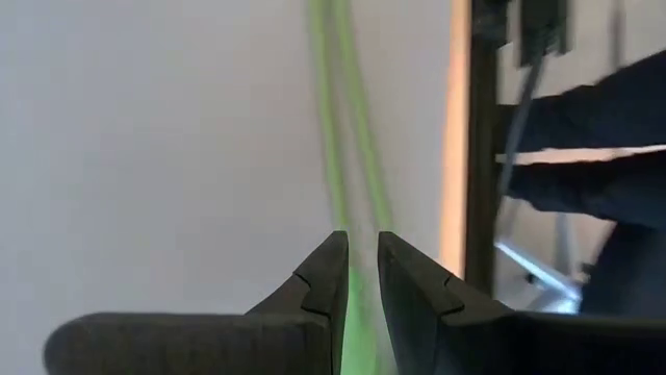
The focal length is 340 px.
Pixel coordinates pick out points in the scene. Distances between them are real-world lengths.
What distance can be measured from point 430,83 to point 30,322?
200 millimetres

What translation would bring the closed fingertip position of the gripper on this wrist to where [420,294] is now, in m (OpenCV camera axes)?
(0.007, 0.002, -0.042)

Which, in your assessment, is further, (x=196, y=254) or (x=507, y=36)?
(x=507, y=36)

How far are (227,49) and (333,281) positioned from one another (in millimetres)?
116

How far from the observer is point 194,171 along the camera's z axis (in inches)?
5.39

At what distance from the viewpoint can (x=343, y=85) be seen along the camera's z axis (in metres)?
0.164

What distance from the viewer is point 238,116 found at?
0.144 m

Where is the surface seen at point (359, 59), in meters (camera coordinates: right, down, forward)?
(0.012, -0.065, 0.167)

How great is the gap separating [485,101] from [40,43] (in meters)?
0.211

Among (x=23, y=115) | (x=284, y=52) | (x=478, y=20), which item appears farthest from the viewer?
(x=478, y=20)

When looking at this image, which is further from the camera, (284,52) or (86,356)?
(284,52)

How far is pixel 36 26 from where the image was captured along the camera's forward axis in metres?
0.119

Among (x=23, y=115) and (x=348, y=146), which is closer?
(x=23, y=115)

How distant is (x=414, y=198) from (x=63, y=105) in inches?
6.14

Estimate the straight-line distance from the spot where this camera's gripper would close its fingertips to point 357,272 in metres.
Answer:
0.060

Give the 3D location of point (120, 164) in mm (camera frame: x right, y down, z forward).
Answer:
(-82, -10, 127)

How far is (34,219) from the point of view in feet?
0.386

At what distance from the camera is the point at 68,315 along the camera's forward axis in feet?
0.395

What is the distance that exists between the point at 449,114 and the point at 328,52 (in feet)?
0.248

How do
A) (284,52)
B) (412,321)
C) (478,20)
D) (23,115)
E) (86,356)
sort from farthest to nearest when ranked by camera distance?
(478,20)
(284,52)
(23,115)
(412,321)
(86,356)

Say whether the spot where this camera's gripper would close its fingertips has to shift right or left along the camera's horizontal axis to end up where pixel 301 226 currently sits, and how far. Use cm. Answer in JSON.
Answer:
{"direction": "left", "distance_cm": 2.6}

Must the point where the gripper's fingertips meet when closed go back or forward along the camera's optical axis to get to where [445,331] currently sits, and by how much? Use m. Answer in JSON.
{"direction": "back", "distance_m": 0.052}

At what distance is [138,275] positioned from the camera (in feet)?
0.423

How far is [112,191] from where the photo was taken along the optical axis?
0.126 metres

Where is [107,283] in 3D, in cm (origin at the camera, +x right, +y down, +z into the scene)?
(-8.5, 3.5, 12.5)

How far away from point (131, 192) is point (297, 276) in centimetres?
9.1

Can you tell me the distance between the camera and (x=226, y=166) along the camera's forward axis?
142 millimetres
